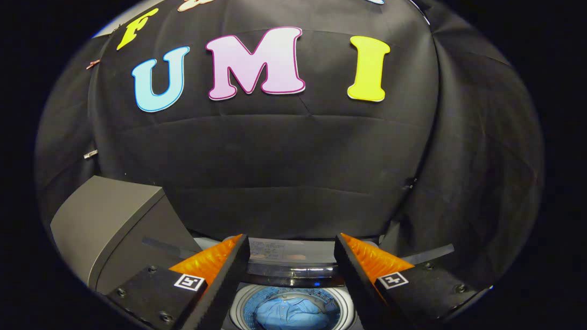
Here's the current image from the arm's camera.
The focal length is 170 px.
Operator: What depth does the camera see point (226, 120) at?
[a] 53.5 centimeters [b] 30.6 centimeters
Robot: a
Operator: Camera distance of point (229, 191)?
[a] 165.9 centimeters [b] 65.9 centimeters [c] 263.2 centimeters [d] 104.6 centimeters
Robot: b
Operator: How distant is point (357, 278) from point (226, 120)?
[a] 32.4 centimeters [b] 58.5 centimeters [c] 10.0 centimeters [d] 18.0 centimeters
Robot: b
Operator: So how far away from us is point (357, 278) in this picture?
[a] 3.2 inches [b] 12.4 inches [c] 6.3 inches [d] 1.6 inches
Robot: a
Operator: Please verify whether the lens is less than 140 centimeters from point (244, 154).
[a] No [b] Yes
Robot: b
